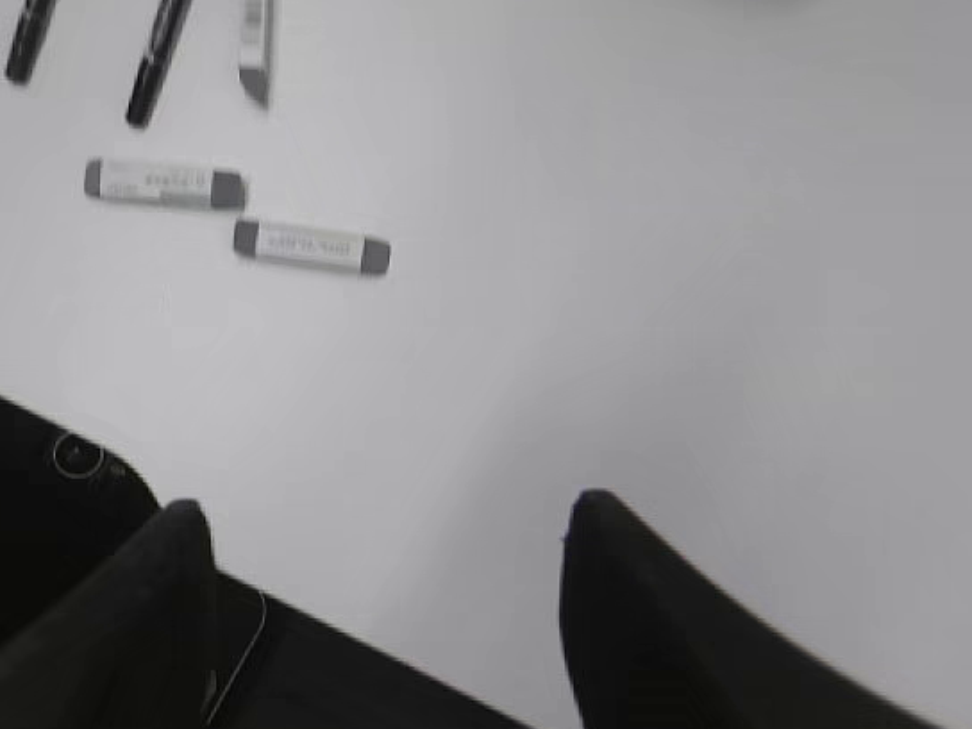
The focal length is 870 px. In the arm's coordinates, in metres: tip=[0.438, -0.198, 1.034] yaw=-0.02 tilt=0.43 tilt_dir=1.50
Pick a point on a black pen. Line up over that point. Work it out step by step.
Black pen: at (175, 18)
Going straight down, the gripper lands at: (371, 438)
Gap right in the image ≈ -0.080 m
Gap up in the image ≈ 0.174 m
Image right, in the arm's axes = (cos(yaw), sin(yaw)) = (cos(-0.02), sin(-0.02)) = (1.000, -0.020)
Image up, in the arm's axes = (-sin(yaw), cos(yaw)) = (0.020, 1.000)
Move = gap right · image right + gap up · image up = -0.080 · (1.000, -0.020) + 0.174 · (0.020, 1.000) = (-0.077, 0.176) m
Goal = tip + move = (0.438, -0.198) + (-0.077, 0.176) = (0.361, -0.022) m
Distance to move = √((-0.077)² + 0.176²) = 0.192 m
Lined up already (within 0.02 m)? 0.192 ≥ 0.02, so no
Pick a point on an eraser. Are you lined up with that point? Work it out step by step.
Eraser: at (270, 242)
Going straight down, the gripper lands at: (371, 438)
Gap right in the image ≈ -0.042 m
Gap up in the image ≈ 0.082 m
Image right, in the arm's axes = (cos(yaw), sin(yaw)) = (cos(-0.02), sin(-0.02)) = (1.000, -0.020)
Image up, in the arm's axes = (-sin(yaw), cos(yaw)) = (0.020, 1.000)
Move = gap right · image right + gap up · image up = -0.042 · (1.000, -0.020) + 0.082 · (0.020, 1.000) = (-0.040, 0.083) m
Goal = tip + move = (0.438, -0.198) + (-0.040, 0.083) = (0.398, -0.115) m
Distance to move = √((-0.040)² + 0.083²) = 0.092 m
Lined up (within 0.02 m)? 0.092 ≥ 0.02, so no
